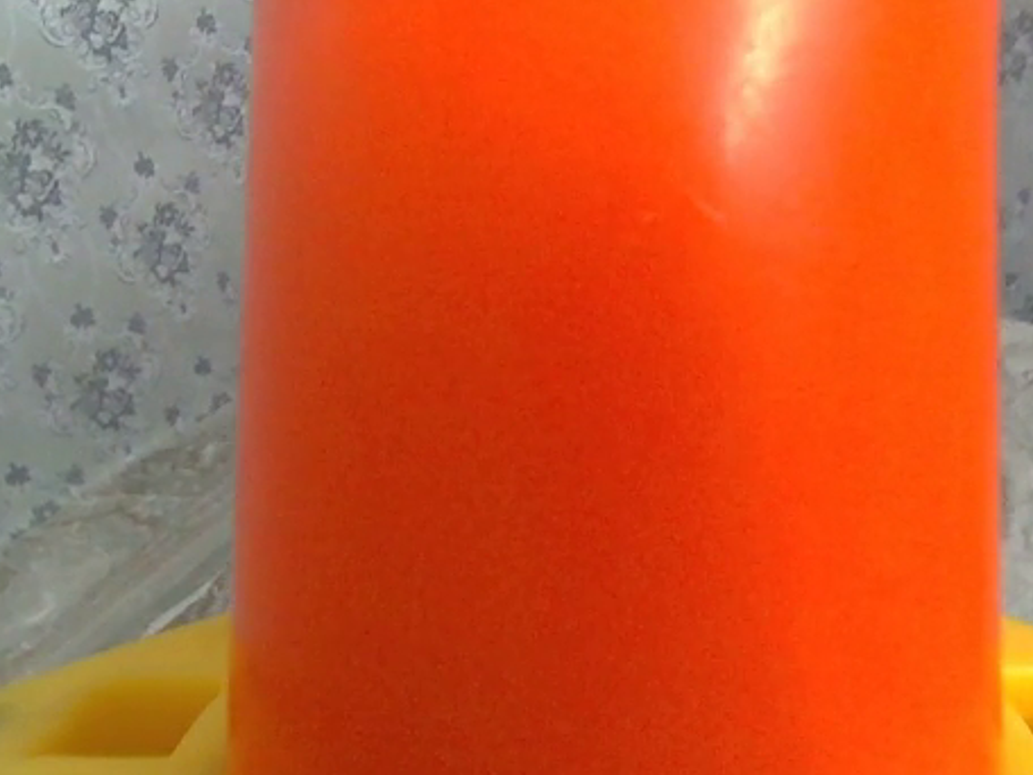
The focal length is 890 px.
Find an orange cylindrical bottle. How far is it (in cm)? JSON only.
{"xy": [617, 490], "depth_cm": 4.7}
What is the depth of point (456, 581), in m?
0.048
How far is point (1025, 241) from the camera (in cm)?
63.7
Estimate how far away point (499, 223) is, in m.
0.047
